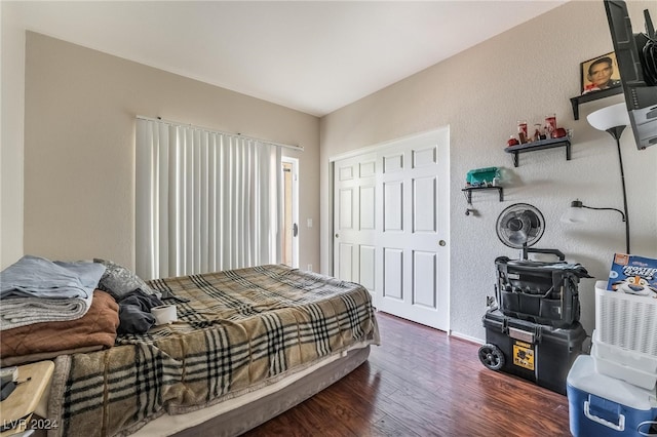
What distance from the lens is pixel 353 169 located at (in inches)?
147

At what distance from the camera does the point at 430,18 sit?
207cm

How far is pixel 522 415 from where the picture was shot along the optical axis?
59.7 inches

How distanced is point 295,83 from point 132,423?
3207 millimetres

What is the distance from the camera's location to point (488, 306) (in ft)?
7.24

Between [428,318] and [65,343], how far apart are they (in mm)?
2839

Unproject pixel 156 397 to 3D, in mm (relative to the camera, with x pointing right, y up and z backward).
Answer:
(-724, -755, -1099)

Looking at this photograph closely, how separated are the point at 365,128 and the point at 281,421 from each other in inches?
125

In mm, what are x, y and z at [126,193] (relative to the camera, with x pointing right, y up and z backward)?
(-1999, 249, -2584)

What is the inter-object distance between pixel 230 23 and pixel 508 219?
9.02 feet

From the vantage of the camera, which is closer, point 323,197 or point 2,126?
point 2,126

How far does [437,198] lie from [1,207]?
11.5 ft

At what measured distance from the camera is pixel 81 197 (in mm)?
2375

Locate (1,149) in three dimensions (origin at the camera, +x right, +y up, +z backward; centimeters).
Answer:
(-220, 47, -176)

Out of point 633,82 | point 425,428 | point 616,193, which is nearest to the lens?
point 633,82

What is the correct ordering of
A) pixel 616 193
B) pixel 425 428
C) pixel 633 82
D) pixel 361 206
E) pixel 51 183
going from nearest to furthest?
1. pixel 633 82
2. pixel 425 428
3. pixel 616 193
4. pixel 51 183
5. pixel 361 206

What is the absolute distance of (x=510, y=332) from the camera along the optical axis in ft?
6.20

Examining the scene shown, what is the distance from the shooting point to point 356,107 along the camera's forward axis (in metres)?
3.58

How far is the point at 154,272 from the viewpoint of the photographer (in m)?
2.71

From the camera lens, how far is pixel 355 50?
2473mm

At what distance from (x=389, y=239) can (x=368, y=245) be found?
386 mm

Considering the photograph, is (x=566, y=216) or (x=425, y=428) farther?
(x=566, y=216)

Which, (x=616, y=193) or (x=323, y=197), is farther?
(x=323, y=197)
